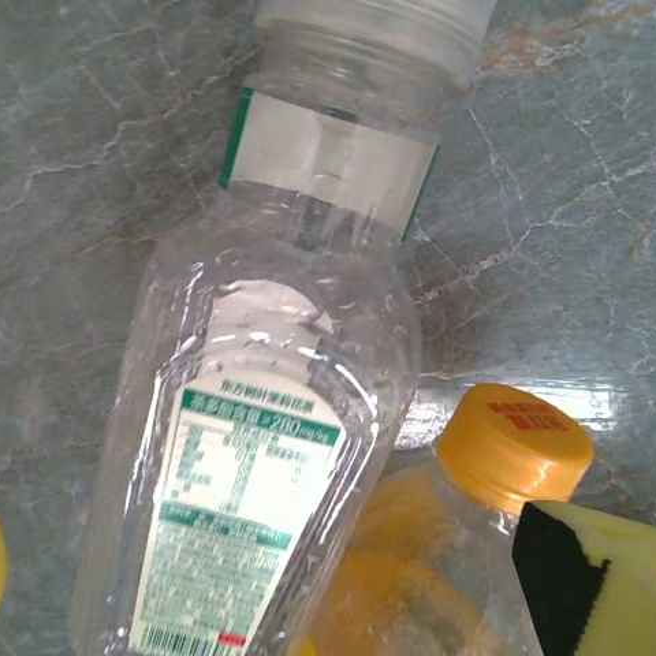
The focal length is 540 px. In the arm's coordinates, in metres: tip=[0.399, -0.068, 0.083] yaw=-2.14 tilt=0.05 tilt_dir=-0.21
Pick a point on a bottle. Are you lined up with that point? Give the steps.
Bottle: pixel (425, 581)
Going straight down, the gripper lands at: (258, 491)
Error right in the image ≈ 0.039 m
Error up in the image ≈ -0.037 m
Image right, in the arm's axes = (cos(yaw), sin(yaw)) = (cos(-2.14), sin(-2.14)) = (-0.539, -0.842)
Image up, in the arm's axes = (-sin(yaw), cos(yaw)) = (0.842, -0.539)
Move = error right × image right + error up × image up = 0.039 × (-0.539, -0.842) + (-0.037) × (0.842, -0.539) = (-0.052, -0.013) m
New position = tip + move = (0.399, -0.068) + (-0.052, -0.013) = (0.347, -0.081) m
Length of the move = √((-0.052)² + (-0.013)²) = 0.054 m
Lined up (within 0.02 m)? 0.054 ≥ 0.02, so no
